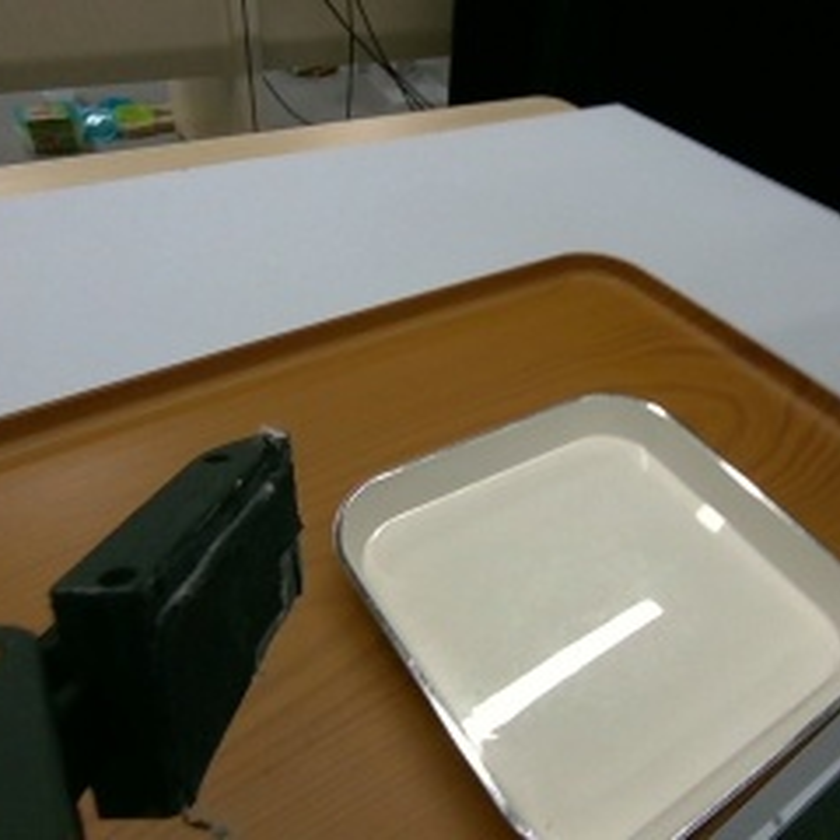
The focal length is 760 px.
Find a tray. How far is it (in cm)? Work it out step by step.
Pixel: (631, 628)
Edge pixels: (507, 428), (735, 789)
Size in pixels = √((735 − 507)² + (789 − 428)²) = 427 px
Physical size ≈ 15.5 cm
Depth = focal length × physical size / size in pixels = 760 × 15.5 / 427 = 27.6 cm
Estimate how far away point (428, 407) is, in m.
0.341
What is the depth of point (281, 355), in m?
0.354
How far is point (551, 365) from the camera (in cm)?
37.6
